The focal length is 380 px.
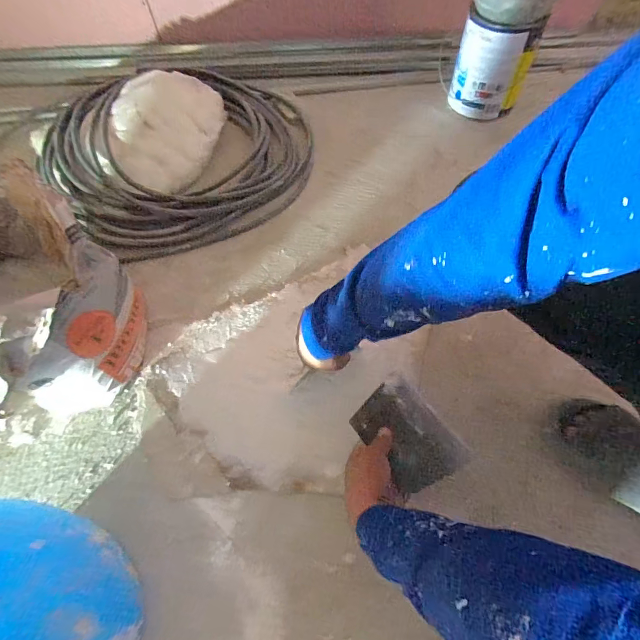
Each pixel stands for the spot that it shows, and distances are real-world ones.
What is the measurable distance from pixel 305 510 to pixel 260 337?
29.1 cm

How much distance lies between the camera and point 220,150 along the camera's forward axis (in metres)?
0.889

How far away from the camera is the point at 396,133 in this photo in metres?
0.968

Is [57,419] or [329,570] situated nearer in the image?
[329,570]

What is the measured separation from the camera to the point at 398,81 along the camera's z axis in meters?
1.054

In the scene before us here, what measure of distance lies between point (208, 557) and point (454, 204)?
1.765 ft

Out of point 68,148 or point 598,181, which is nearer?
point 598,181

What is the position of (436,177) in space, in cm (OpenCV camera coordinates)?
(26.6, -32.6, 87.7)

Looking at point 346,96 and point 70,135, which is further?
point 346,96

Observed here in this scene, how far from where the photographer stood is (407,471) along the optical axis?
0.458 m

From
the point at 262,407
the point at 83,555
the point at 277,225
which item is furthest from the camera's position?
the point at 277,225

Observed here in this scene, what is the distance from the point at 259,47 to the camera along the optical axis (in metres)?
1.076

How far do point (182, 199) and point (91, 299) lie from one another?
0.346 meters

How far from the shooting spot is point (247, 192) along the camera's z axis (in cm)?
80.7

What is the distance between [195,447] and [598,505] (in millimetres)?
579

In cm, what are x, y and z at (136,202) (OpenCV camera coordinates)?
(-37.7, -24.2, 79.0)

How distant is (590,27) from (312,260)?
115.6 cm

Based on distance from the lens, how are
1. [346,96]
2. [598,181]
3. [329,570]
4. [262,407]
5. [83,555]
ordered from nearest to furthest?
[598,181] → [83,555] → [329,570] → [262,407] → [346,96]

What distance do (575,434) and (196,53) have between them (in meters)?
1.299

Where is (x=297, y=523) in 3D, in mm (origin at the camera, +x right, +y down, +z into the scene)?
(-32, 285, 537)

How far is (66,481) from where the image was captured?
58.5cm

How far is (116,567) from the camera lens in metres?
0.480

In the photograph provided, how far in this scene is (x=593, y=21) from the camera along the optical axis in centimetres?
113.4
